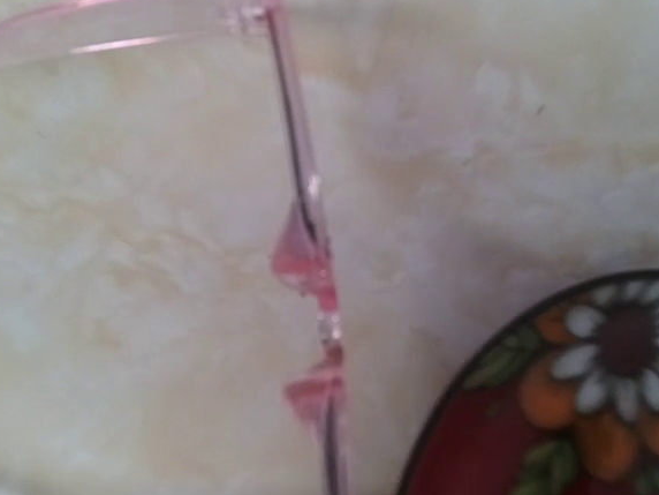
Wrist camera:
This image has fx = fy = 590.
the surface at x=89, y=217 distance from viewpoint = 6.7in
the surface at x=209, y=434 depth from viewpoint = 6.2in
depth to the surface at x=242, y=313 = 6.5in
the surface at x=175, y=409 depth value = 6.2in
